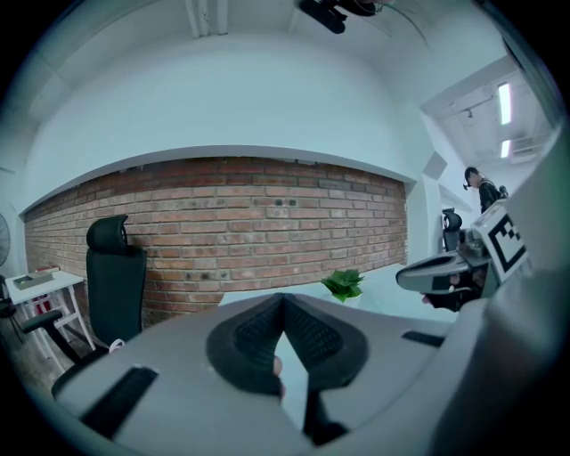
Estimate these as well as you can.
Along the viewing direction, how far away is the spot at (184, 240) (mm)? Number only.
554
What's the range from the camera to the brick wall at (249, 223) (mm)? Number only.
633
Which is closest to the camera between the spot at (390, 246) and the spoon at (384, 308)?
not in view
